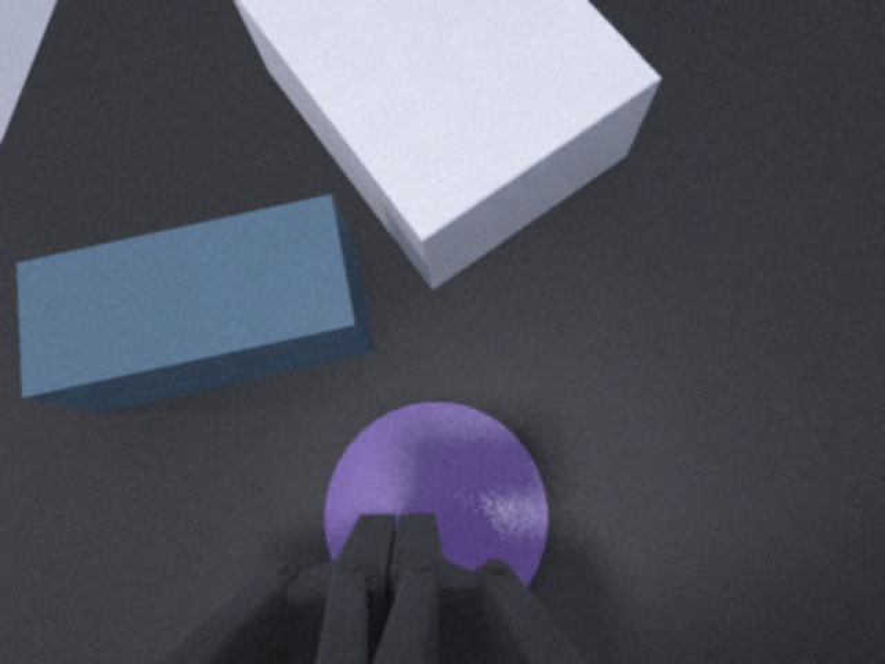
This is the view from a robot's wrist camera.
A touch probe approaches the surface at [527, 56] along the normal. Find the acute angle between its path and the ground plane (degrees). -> 90
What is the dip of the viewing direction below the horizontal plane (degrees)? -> 76
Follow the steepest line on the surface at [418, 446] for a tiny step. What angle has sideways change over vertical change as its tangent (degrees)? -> 90
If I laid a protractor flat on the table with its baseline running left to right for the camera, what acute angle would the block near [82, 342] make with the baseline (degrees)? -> 12
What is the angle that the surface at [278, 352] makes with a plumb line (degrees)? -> 0
